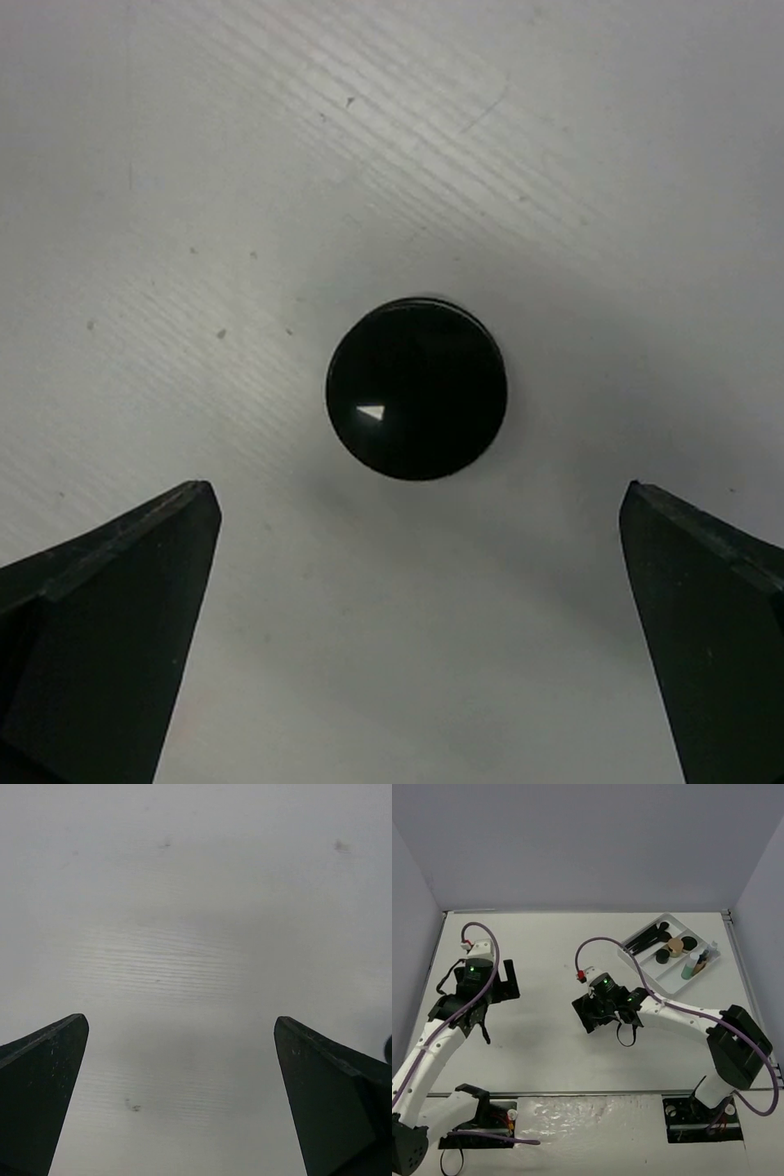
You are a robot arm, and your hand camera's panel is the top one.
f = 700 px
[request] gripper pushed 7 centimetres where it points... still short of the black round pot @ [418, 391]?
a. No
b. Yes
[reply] a. No
